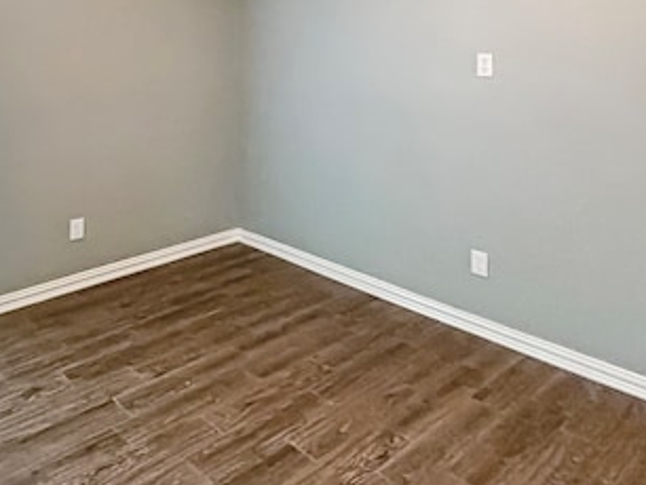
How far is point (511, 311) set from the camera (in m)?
3.64

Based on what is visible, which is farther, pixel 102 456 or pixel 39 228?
pixel 39 228

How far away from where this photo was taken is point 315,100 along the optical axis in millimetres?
4399

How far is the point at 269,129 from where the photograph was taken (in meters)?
4.73

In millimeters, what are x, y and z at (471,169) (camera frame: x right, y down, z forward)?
(733, -374, 3706)

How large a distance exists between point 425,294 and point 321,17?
176cm

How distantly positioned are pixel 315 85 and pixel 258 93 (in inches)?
21.3

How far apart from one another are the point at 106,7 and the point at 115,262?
5.10 ft

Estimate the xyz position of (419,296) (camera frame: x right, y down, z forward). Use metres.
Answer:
(0.51, 0.29, 4.02)

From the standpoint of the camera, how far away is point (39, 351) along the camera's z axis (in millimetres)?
3288

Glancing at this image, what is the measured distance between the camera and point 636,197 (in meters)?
3.16

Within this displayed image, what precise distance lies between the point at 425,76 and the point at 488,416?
1.79 meters

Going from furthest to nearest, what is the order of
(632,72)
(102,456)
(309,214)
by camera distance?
(309,214) > (632,72) > (102,456)

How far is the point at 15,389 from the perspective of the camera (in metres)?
2.93

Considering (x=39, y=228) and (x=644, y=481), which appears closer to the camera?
(x=644, y=481)

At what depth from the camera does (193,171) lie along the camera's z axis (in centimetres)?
467

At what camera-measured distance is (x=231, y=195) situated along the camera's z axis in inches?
195

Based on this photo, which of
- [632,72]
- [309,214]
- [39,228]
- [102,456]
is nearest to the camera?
[102,456]

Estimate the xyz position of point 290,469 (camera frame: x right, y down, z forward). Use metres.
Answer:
(-0.13, 0.80, 2.51)

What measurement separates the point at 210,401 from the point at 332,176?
6.20ft

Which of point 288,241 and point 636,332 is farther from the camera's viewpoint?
point 288,241

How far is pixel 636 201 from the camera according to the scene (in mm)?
3159

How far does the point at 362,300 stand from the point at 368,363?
2.63 feet
